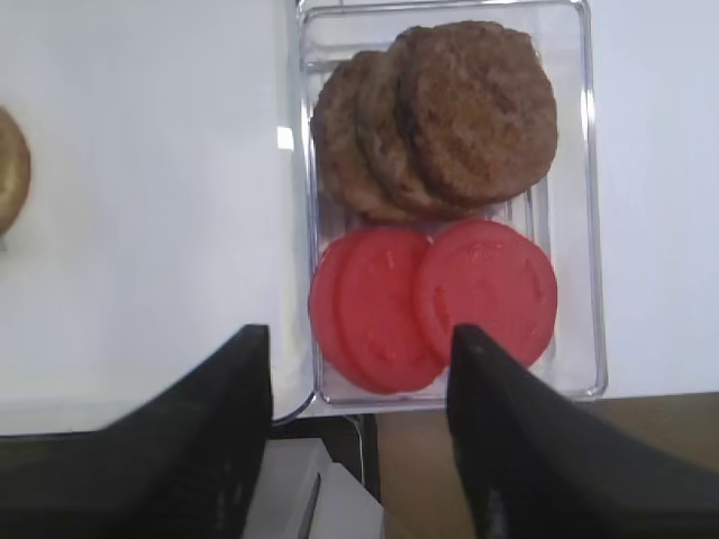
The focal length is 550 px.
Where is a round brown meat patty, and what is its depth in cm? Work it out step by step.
Pixel: (478, 106)
Endpoints: (440, 26), (516, 195)
Size in the image = √((516 - 440)² + (195 - 26)²) = 185 px
Physical size ≈ 8.4 cm
Depth = focal length · physical size / size in the image = 550 · 8.4 / 185 = 25.0 cm
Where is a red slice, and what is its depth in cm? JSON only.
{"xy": [483, 275], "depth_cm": 27.8}
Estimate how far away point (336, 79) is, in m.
0.252
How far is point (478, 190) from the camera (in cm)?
25.0
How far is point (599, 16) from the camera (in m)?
0.303
